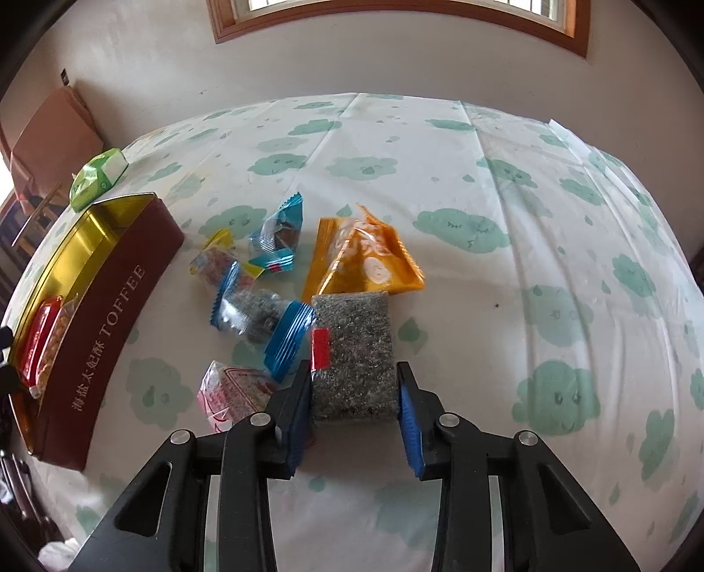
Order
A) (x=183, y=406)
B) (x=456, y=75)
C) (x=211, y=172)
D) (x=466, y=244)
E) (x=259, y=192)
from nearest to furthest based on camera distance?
(x=183, y=406) < (x=466, y=244) < (x=259, y=192) < (x=211, y=172) < (x=456, y=75)

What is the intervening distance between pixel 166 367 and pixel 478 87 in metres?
1.176

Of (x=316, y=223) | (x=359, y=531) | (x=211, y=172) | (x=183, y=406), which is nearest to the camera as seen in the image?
(x=359, y=531)

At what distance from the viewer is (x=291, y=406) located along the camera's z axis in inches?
3.35

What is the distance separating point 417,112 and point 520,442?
40.1 centimetres

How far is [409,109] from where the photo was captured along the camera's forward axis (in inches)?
12.66

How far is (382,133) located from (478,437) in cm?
31.2

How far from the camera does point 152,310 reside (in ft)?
0.534

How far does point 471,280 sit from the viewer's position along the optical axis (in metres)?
0.155

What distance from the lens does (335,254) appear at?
14.3 centimetres

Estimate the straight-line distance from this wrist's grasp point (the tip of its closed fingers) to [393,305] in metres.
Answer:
0.045

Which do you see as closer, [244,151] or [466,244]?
[466,244]

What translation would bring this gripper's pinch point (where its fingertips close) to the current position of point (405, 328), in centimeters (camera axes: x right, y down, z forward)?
(2.7, -2.0, 1.3)

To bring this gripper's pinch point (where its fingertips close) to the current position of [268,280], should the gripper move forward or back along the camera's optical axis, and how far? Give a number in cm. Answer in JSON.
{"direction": "forward", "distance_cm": 3.8}

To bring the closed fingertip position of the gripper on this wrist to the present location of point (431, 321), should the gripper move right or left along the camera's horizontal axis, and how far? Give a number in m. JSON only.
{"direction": "right", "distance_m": 0.042}

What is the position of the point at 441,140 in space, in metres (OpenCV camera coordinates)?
(0.100, -0.179, 0.259)

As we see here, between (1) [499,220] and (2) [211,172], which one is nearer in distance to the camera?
(1) [499,220]

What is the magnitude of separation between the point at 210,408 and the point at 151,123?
1958 millimetres

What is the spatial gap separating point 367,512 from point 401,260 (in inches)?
4.72

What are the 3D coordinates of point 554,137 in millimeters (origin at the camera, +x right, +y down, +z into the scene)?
(330, -263, 292)

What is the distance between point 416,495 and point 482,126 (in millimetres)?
408

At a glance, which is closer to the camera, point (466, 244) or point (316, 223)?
point (466, 244)

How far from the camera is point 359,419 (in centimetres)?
9.5

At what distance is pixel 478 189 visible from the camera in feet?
0.673

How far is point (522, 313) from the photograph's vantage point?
0.140 m

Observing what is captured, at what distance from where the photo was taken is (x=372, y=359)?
4.23 inches

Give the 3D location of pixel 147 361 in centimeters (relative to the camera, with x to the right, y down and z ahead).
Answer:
(-13.8, 4.3, 14.1)
